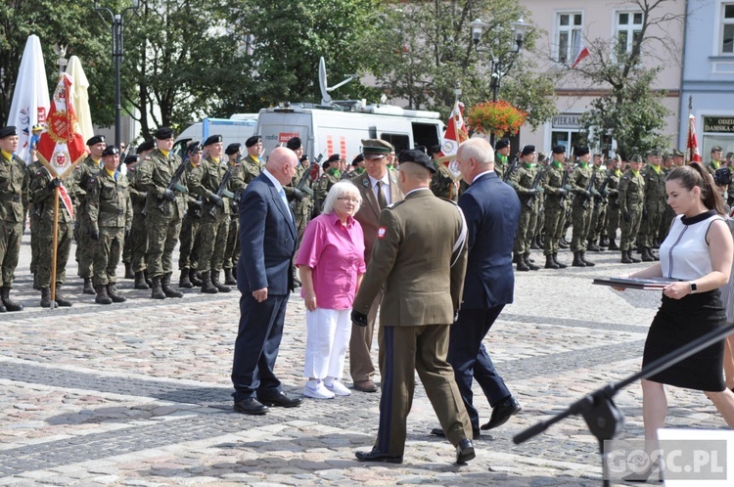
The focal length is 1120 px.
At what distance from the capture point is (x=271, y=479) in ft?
19.2

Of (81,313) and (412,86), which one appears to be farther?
(412,86)

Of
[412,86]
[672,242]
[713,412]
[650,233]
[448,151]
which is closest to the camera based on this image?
[672,242]

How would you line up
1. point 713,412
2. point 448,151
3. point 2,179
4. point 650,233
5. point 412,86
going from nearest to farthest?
point 713,412, point 2,179, point 448,151, point 650,233, point 412,86

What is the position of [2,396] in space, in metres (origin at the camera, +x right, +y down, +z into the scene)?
(-2.55, 1.07, 7.82)

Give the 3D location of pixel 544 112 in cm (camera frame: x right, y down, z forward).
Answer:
(498, -366, 3127)

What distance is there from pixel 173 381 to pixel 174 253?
1155 cm

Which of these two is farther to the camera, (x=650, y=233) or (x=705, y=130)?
(x=705, y=130)

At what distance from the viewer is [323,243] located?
7.98 metres

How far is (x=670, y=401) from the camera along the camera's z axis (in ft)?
27.0

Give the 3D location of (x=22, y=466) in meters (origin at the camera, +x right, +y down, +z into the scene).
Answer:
(-1.85, 1.20, 5.99)

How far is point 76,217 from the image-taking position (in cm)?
1391

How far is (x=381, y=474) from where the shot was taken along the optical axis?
6000mm

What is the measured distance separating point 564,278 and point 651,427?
11686 millimetres

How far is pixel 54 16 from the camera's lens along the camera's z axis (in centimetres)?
3572

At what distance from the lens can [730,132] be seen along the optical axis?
36.8 meters

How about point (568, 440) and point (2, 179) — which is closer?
point (568, 440)

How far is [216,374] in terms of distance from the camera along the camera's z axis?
29.2ft

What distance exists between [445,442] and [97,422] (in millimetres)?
2204

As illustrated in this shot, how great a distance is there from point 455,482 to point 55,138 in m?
8.74

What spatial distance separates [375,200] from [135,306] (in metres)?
5.28

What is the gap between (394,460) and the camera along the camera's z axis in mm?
6230

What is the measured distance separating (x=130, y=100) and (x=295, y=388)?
34.1 metres
